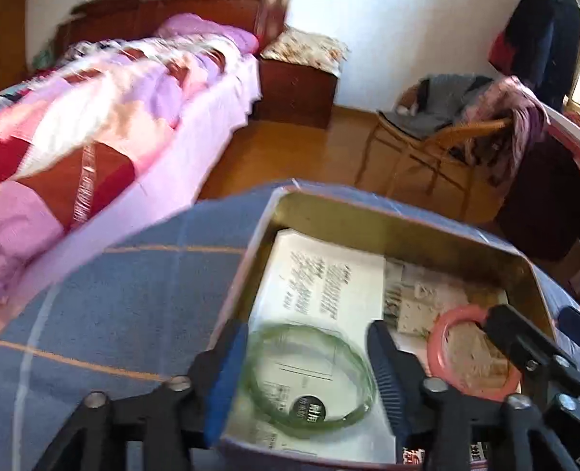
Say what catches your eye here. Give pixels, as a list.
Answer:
- green bangle (309, 378)

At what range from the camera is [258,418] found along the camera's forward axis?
12.4 cm

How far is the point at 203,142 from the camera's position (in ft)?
3.252

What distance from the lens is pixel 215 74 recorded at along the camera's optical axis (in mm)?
1110

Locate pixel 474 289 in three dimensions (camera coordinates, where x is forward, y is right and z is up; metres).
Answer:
(0.201, 0.147, -0.042)

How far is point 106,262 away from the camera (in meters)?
0.179

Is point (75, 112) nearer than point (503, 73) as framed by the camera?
Yes

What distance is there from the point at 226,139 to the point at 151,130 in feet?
2.482

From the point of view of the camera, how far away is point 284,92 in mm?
1808

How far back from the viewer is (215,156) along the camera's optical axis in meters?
1.168

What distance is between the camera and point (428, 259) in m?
0.202

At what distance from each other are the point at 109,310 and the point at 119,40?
219.4 centimetres

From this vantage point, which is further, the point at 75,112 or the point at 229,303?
the point at 75,112

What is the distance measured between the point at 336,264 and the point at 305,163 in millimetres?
1456

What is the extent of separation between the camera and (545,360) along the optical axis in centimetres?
7.3

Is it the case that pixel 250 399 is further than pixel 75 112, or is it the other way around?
pixel 75 112

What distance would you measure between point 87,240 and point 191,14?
1.912 metres

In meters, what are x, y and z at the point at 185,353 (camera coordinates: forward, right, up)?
(0.150, -0.060, -0.066)
